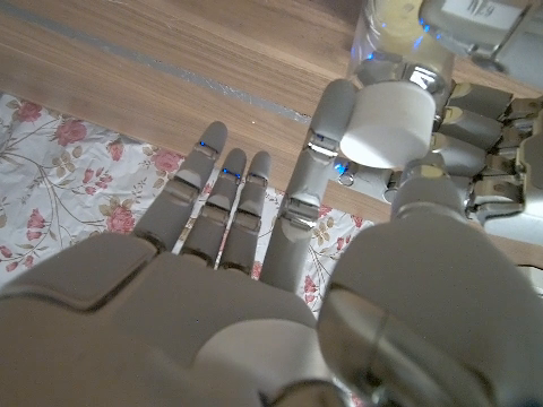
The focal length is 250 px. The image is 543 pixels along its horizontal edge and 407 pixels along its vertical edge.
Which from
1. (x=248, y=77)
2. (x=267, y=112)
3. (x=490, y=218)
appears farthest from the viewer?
(x=267, y=112)

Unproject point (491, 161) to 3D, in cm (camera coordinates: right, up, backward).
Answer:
(12.4, 2.2, -15.0)

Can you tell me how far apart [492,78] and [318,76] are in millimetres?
154

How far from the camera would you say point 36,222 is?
47.1 cm

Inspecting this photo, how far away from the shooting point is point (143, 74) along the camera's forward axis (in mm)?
338

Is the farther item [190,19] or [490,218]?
[190,19]

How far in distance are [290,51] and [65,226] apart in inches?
20.73

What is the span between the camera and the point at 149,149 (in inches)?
21.84

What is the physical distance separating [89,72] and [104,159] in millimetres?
209

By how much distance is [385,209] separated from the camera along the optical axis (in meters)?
0.555

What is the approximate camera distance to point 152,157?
0.554m

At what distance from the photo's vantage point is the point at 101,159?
0.523 meters

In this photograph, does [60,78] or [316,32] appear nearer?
[316,32]

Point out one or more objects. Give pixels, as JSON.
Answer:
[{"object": "bottle", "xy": [389, 33]}]

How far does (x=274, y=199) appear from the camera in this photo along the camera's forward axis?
0.592m

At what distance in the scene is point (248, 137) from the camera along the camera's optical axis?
0.423 m

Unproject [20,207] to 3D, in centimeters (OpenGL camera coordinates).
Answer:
(-49.4, -0.7, -46.6)

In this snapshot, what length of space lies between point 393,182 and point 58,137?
0.634m
